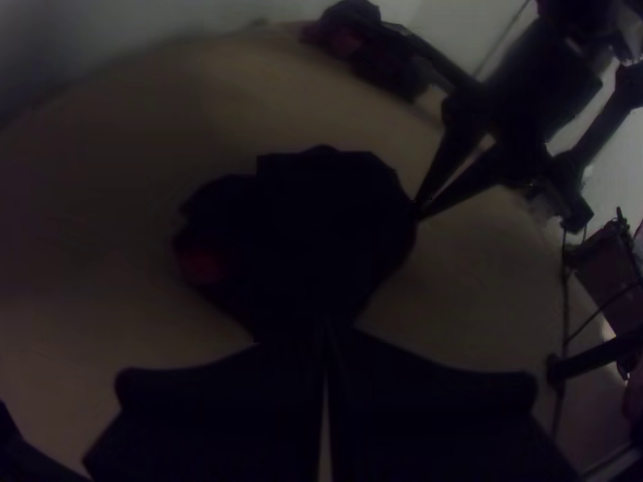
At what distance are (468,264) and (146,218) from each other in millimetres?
342

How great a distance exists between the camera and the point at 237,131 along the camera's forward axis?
324 millimetres

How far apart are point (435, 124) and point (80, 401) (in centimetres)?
62.3

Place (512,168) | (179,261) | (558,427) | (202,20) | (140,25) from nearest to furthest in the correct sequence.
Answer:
(512,168), (179,261), (558,427), (140,25), (202,20)

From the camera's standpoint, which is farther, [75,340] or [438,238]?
[438,238]

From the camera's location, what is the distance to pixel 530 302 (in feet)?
1.14

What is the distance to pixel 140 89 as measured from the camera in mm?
313

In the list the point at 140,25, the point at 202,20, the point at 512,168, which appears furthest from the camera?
the point at 202,20

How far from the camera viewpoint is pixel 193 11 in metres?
0.46

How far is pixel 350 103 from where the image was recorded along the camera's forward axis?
1.464 ft

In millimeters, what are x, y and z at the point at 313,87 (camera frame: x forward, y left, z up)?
(436, 14, 239)

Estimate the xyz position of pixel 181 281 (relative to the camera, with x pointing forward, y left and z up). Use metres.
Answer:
(0.216, 0.106, -0.030)

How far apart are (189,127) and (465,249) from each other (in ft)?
1.16

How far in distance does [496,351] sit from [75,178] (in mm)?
468

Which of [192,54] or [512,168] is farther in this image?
[192,54]

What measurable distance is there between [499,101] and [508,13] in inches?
53.86

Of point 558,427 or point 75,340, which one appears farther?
point 558,427

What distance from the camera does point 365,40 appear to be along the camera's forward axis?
51.0cm

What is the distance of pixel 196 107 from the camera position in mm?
325

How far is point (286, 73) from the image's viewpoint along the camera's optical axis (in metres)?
0.43

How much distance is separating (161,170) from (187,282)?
0.395 feet

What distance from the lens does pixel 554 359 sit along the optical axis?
29.8cm

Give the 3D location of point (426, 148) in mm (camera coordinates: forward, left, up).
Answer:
(448, -164, 145)
